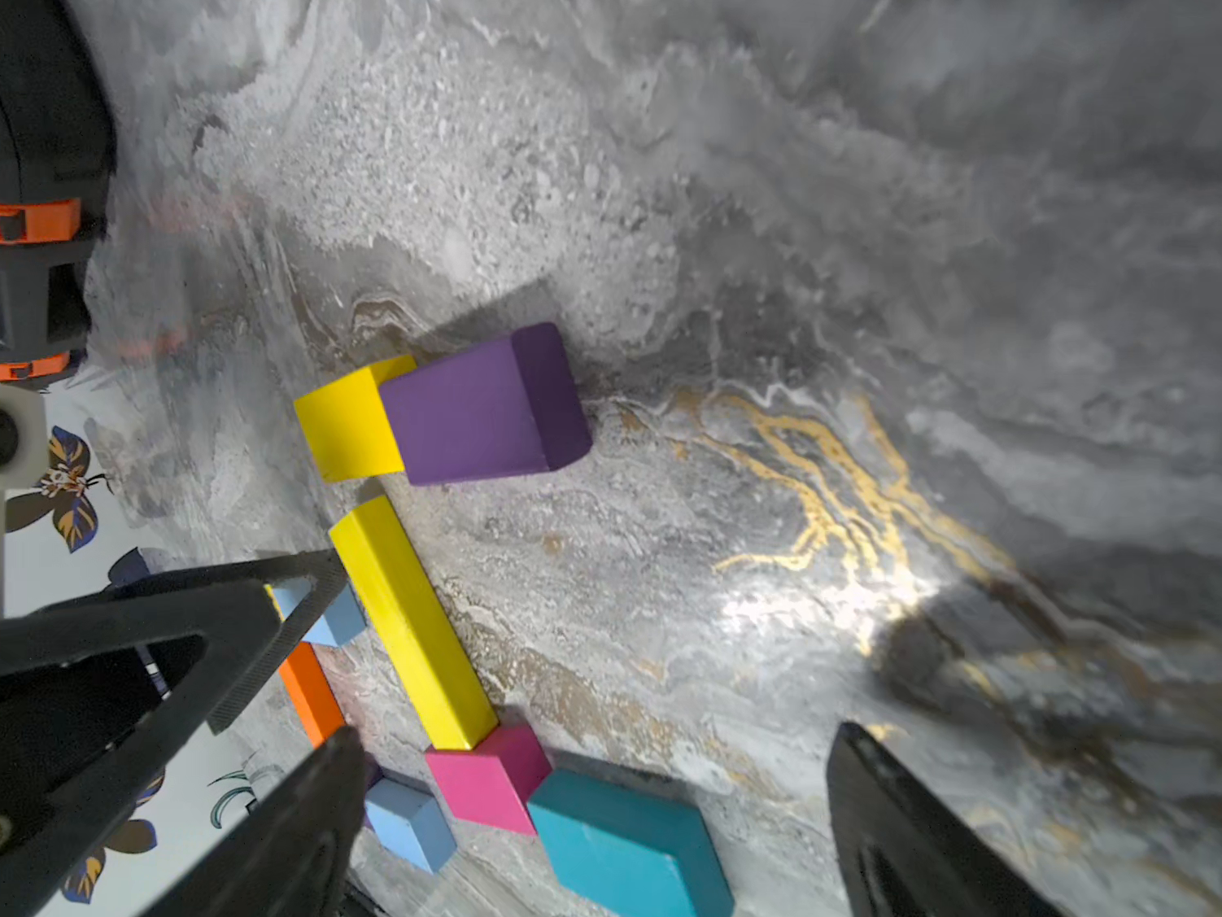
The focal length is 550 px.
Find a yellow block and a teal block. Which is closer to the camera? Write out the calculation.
Yellow block: at (373, 547), depth ≈ 19.3 cm
Teal block: at (628, 845), depth ≈ 14.7 cm
Compare the depths: 14.7 < 19.3
Closer to the camera: teal block
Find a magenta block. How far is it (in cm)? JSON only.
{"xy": [487, 780], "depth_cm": 18.9}
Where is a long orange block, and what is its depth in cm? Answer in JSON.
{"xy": [303, 675], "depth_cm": 31.8}
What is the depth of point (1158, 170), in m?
0.06
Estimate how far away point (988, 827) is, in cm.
9.9
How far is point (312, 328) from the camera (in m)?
0.20
